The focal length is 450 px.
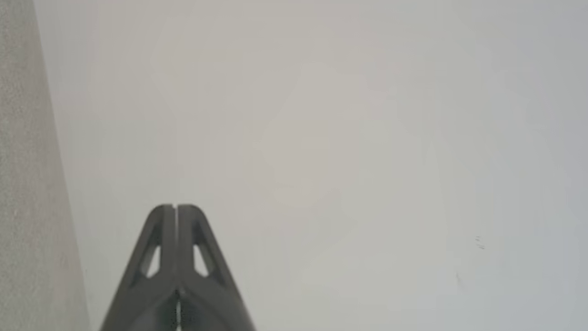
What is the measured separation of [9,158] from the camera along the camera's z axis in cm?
24.8

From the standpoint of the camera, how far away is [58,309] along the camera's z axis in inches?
12.97

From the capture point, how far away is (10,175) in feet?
0.812

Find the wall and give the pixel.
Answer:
(375, 57)

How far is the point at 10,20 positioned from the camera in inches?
9.98

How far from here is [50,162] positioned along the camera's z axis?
0.317m

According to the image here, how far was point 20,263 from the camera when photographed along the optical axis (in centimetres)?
25.9
